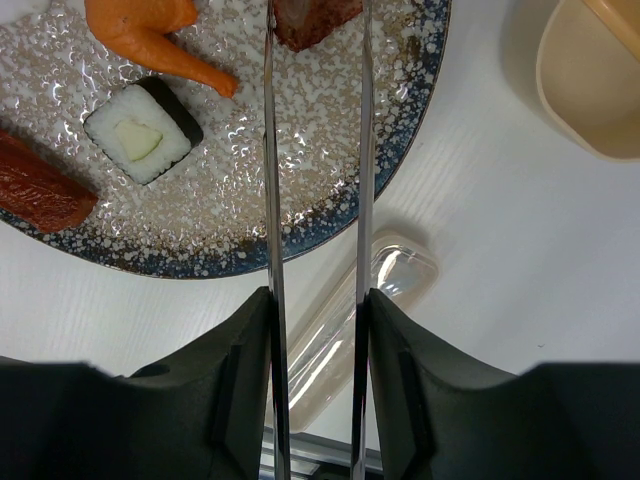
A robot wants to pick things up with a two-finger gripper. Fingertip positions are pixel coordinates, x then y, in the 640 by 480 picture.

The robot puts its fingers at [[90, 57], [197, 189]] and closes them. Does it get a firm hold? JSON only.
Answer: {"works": true}

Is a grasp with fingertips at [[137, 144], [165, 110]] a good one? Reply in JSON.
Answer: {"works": false, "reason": "too_narrow"}

